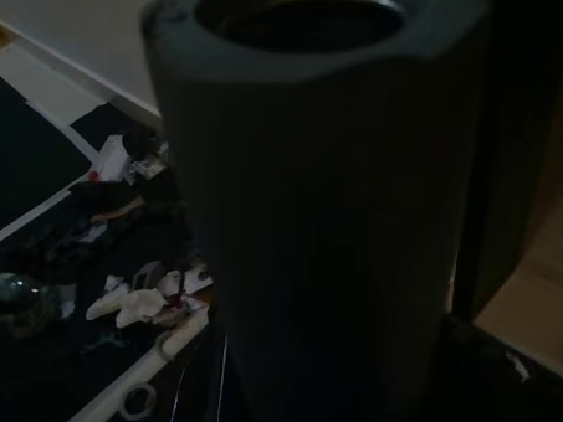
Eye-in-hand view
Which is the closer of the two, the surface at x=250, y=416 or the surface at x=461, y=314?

the surface at x=250, y=416

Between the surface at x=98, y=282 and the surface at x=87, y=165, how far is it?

42.9 cm

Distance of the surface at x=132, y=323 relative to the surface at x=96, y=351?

8.1 cm

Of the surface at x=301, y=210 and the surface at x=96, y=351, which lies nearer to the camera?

the surface at x=301, y=210

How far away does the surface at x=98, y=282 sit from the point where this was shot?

106.4 cm

